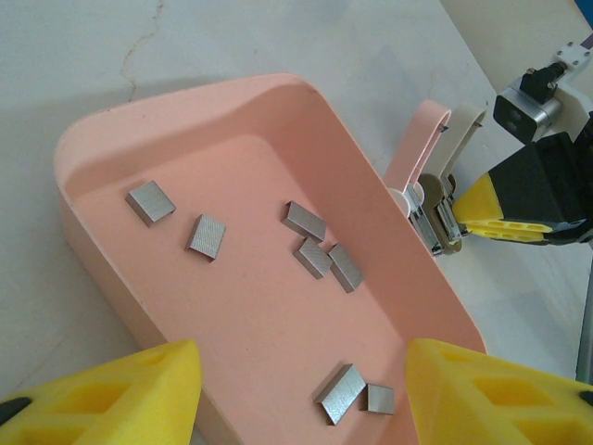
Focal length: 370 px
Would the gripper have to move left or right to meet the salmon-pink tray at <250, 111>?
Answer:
left
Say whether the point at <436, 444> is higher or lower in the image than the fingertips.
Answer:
lower
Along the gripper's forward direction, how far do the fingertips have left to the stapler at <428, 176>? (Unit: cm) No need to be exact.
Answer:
roughly 20 cm
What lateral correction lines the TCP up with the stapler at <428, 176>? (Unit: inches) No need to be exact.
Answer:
right by 4 in
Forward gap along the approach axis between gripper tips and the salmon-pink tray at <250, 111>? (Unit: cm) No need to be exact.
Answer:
roughly 12 cm
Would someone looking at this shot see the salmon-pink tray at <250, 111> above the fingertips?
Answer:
yes
